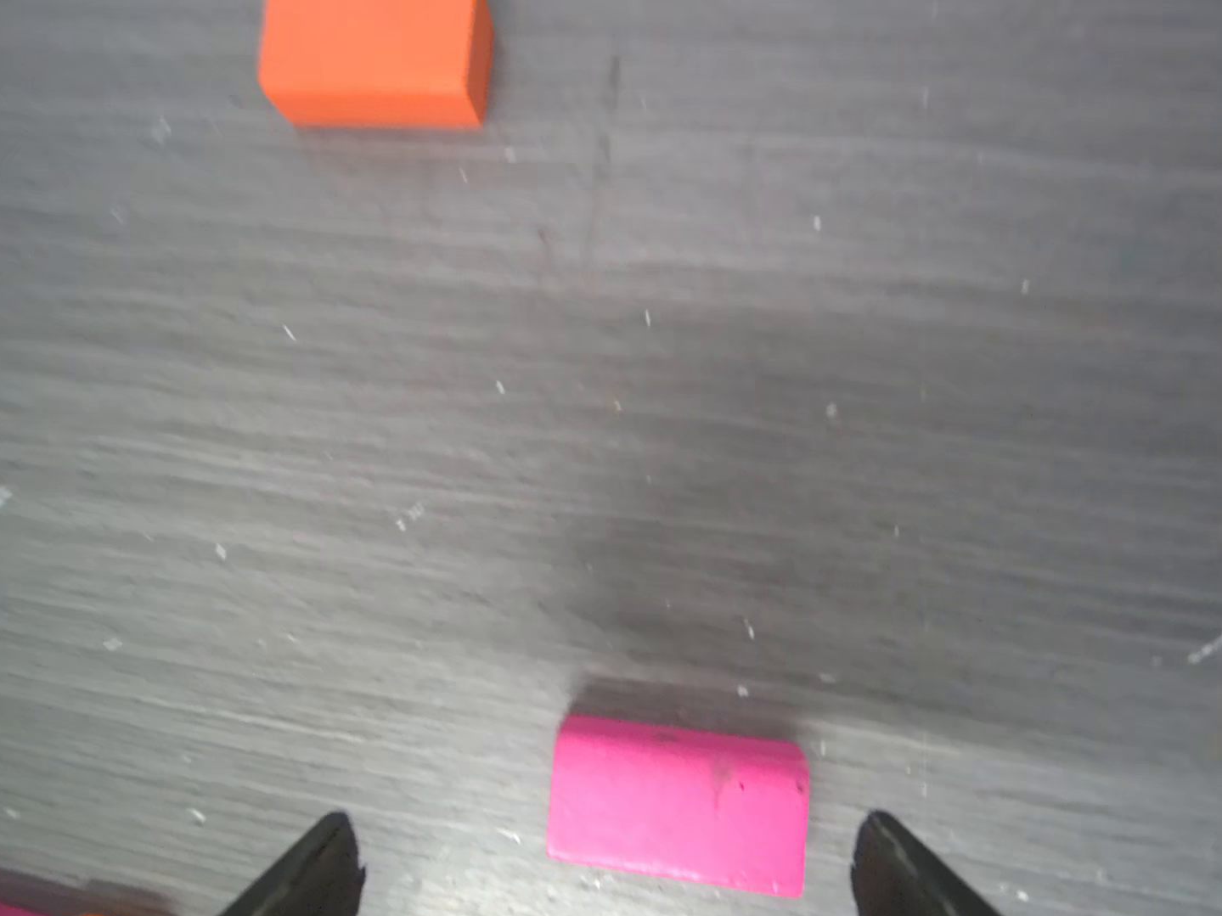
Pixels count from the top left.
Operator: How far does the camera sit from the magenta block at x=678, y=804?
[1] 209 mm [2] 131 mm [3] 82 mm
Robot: 2
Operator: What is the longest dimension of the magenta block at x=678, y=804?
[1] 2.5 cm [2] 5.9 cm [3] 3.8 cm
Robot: 2
